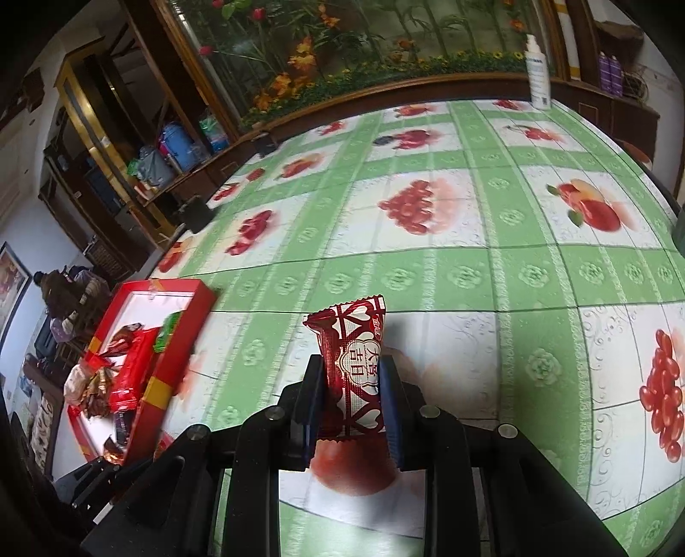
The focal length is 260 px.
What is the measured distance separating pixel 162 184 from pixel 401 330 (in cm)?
200.2

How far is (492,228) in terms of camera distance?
0.634ft

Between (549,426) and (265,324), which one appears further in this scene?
(265,324)

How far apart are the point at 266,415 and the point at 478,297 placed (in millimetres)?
146

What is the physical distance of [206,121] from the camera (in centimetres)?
116.3

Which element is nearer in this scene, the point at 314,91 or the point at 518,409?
the point at 518,409

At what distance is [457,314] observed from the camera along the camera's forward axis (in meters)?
0.16

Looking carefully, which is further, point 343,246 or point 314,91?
point 314,91

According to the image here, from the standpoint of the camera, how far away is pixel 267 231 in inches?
12.43

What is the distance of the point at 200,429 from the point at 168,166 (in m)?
2.02

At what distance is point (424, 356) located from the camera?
0.15 meters

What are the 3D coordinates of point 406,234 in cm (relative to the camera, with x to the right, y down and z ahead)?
(5.0, -5.3, 22.2)

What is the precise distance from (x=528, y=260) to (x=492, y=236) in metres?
0.04

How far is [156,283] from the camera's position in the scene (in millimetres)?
288

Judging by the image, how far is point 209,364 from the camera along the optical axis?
20.8 centimetres

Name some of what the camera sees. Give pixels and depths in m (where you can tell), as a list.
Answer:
- shiny green-and-white fruit-print tablecloth [470,257]: 0.183 m
- white spray bottle [537,80]

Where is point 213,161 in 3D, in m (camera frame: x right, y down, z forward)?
(-0.807, -0.795, 1.269)

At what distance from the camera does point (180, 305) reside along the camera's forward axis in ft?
0.92
